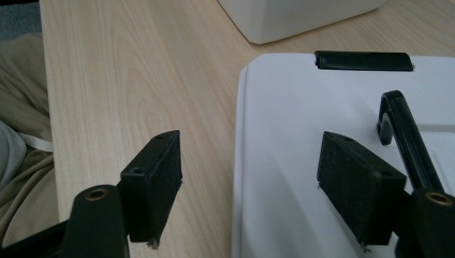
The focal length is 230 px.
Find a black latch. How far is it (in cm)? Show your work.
Location: (363, 60)
Edges: (315, 60), (410, 62)
Size in the image = sqrt((410 - 315)^2 + (62 - 60)^2) = 95 px
True size ≈ 6.8 cm
Distance from the camera = focal length * true size / size in the image = 230 * 6.8 / 95 = 16.5 cm
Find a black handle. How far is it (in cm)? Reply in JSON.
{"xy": [400, 123], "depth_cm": 8.7}
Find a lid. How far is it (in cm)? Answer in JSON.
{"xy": [301, 108], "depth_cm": 15.2}
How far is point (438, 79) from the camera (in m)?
0.161
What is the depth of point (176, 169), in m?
0.094
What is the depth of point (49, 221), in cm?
21.5
